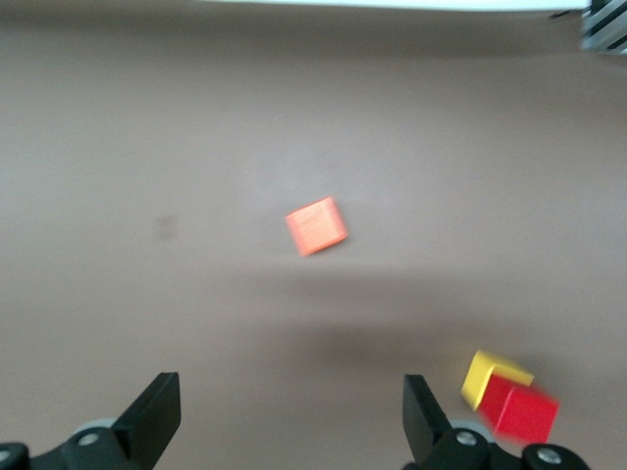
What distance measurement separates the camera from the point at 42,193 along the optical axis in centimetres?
48.3

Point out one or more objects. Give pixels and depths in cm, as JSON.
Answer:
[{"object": "yellow block", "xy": [489, 375], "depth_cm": 41.9}, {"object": "red block", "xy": [519, 409], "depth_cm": 36.9}, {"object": "orange cube", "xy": [316, 224], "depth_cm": 42.0}]

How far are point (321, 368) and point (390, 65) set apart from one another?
0.38m

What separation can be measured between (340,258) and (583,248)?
0.29 meters

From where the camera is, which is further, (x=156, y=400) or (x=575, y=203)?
(x=575, y=203)

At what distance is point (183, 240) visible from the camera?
0.48 meters

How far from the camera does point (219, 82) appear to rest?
0.47m

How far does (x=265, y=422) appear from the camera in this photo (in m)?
0.48

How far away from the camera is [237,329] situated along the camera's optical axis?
47.7 centimetres

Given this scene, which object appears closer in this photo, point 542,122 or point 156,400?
point 156,400

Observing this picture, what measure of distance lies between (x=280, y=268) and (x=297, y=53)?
0.26 m

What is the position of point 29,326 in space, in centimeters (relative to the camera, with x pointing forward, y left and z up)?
(49.1, 37.4, -11.4)

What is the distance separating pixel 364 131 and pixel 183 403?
41.2 cm

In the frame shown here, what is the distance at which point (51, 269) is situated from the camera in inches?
19.14

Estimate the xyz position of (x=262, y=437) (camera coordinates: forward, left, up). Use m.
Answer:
(0.481, 0.069, -0.252)

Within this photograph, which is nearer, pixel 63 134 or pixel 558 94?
pixel 558 94

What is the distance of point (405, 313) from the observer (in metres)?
0.47

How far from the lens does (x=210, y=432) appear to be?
0.48 meters
